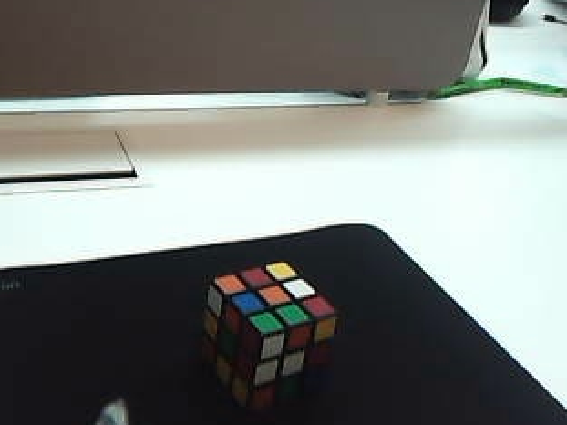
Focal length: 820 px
Operator: Find the true width of the cube. (in millimeters)
Robot: 88 millimeters
Operator: What distance is the cube from the camera at? (in millimeters)
Robot: 465 millimeters
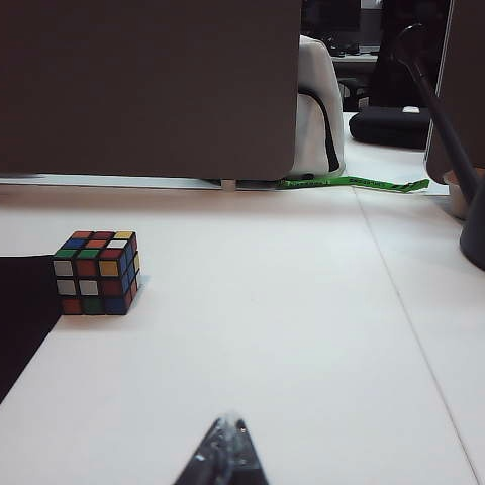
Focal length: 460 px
Operator: What distance is the cube from the camera at? (in millimeters)
Robot: 393 millimeters
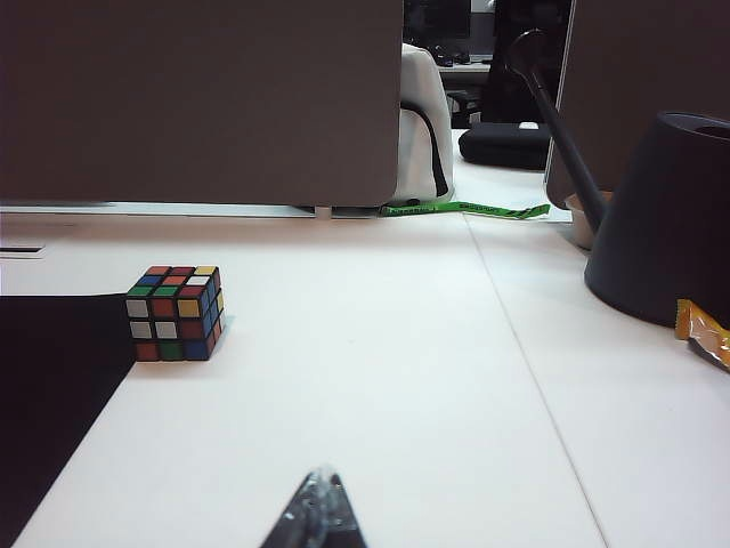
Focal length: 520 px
Operator: What distance is the cube from the camera at? (in millimeters)
Robot: 396 millimeters
